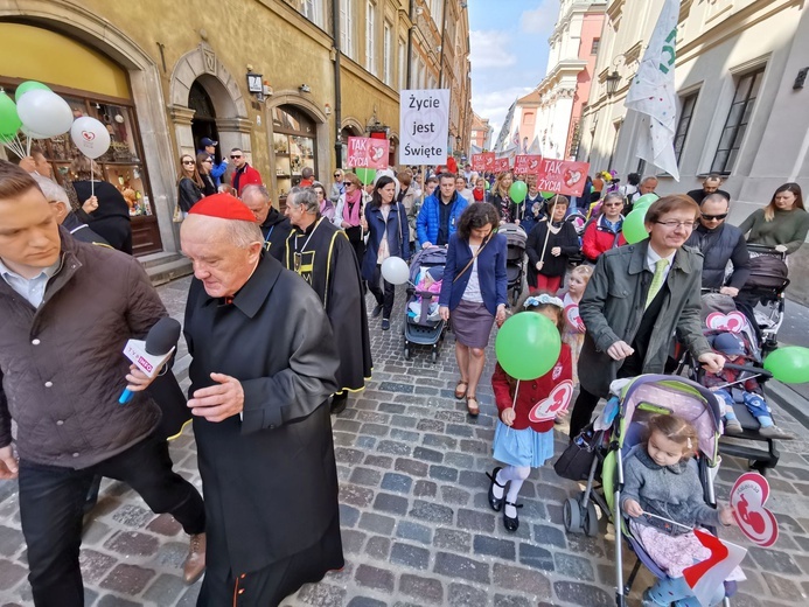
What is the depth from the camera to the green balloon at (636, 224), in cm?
379.9
